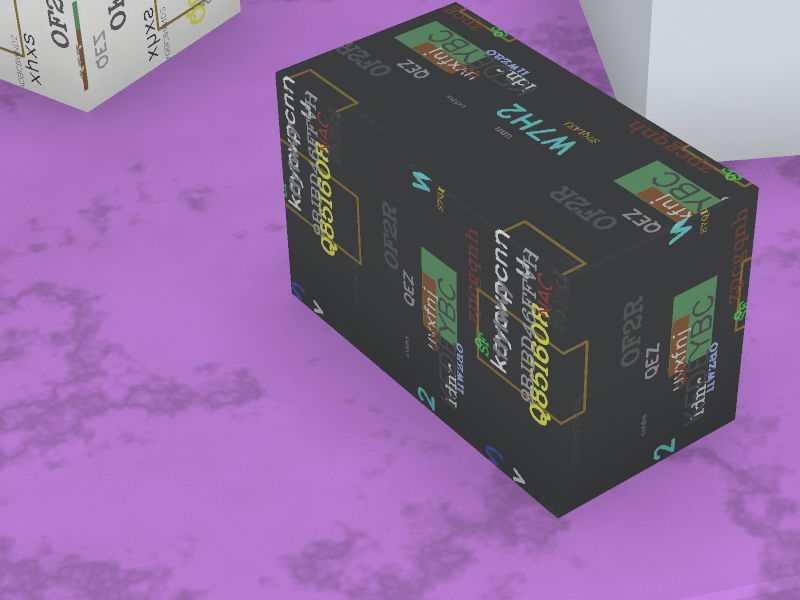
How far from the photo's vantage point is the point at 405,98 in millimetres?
528

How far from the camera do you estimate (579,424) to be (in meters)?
0.494

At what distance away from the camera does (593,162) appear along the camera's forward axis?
1.643 ft

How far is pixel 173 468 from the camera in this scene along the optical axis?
0.529m

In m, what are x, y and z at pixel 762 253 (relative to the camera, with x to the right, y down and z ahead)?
(0.112, -0.014, 0.601)

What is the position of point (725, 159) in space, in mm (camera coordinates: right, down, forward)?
(107, -46, 642)

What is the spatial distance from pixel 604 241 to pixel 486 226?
0.030m

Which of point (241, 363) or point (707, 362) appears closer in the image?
point (707, 362)

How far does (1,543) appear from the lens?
508 mm

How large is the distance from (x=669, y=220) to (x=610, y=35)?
0.209m

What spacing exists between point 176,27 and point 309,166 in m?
0.174

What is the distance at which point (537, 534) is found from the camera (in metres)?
0.505

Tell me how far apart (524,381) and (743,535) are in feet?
0.230

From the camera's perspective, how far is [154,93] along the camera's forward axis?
26.99 inches

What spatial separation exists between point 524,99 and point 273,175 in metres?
0.139

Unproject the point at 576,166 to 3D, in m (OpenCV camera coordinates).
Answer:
(0.045, -0.034, 0.500)

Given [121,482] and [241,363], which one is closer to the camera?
[121,482]

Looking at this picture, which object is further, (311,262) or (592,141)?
(311,262)

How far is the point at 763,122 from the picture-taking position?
2.082ft

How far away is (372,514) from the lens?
51.3 centimetres

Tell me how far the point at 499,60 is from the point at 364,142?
0.052 m
